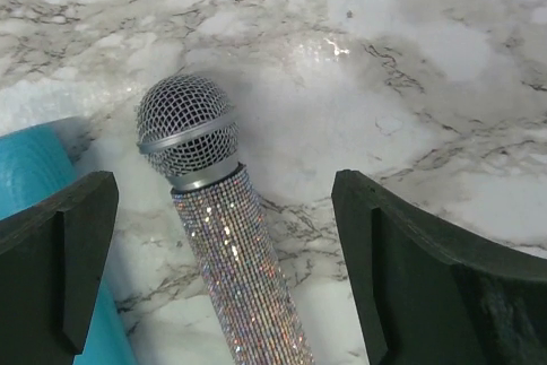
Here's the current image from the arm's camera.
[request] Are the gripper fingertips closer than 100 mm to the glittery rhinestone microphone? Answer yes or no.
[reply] yes
